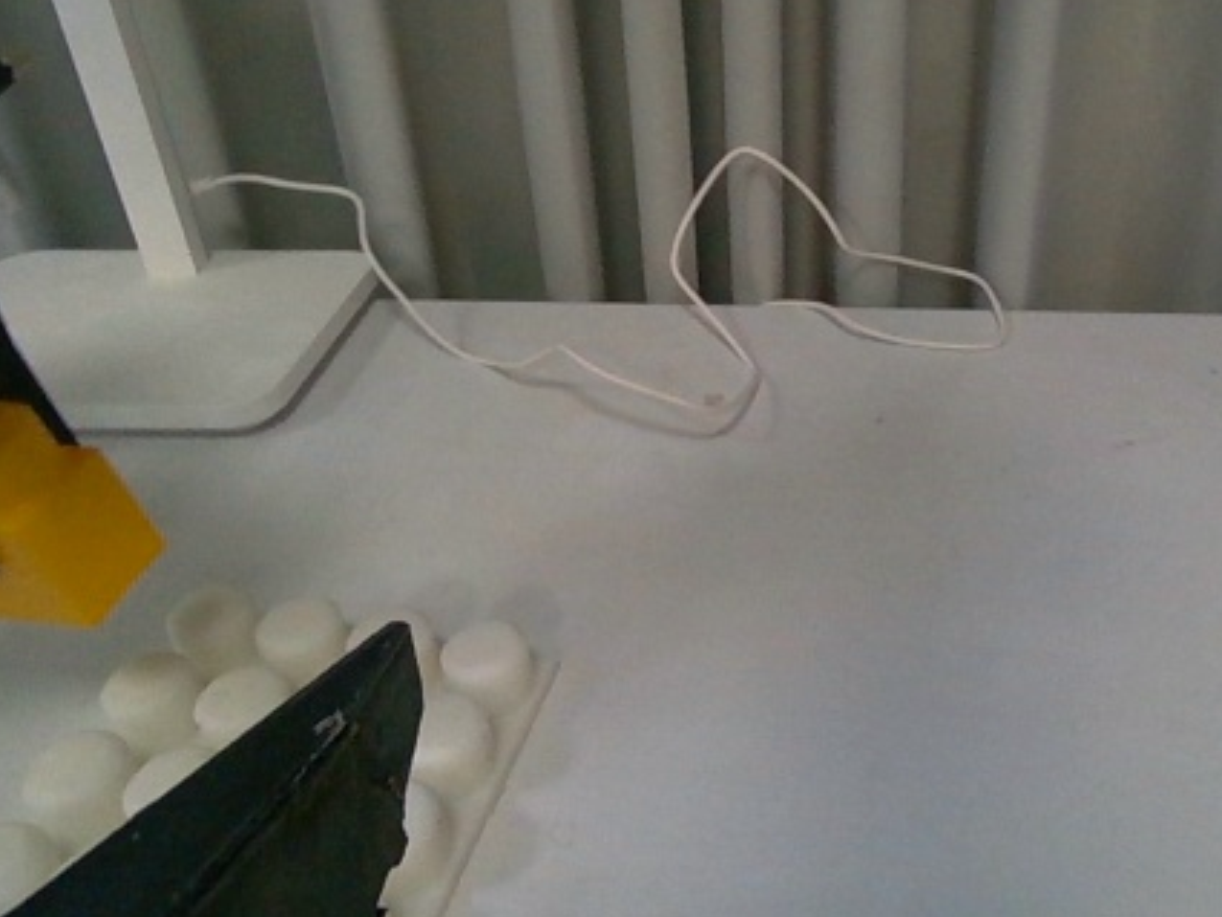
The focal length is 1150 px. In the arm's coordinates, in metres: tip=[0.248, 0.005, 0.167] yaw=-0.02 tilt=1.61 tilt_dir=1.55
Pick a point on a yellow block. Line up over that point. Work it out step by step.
Yellow block: at (44, 510)
Going straight down, the gripper lands: below the picture
Offset right in the picture ≈ -0.187 m
Offset up in the picture ≈ 0.151 m
Picture right, in the arm's axes = (cos(yaw), sin(yaw)) = (cos(-0.02), sin(-0.02)) = (1.000, -0.020)
Picture up, in the arm's axes = (-sin(yaw), cos(yaw)) = (0.020, 1.000)
Move = offset right × picture right + offset up × picture up = -0.187 × (1.000, -0.020) + 0.151 × (0.020, 1.000) = (-0.184, 0.155) m
New position = tip + move = (0.248, 0.005) + (-0.184, 0.155) = (0.064, 0.160) m
Length of the move = √((-0.184)² + 0.155²) = 0.241 m
Lined up to begin with (within 0.02 m)? 0.241 ≥ 0.02, so no
